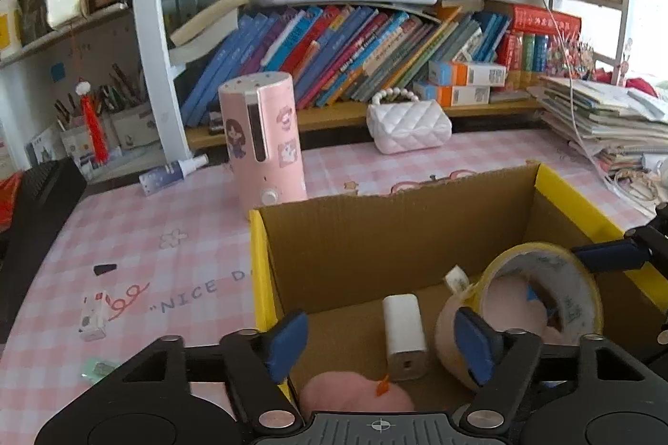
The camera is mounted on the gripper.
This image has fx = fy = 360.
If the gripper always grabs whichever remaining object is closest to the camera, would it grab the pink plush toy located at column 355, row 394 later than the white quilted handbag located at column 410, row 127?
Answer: no
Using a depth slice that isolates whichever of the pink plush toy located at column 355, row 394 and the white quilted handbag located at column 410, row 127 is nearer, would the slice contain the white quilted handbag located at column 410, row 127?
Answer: no
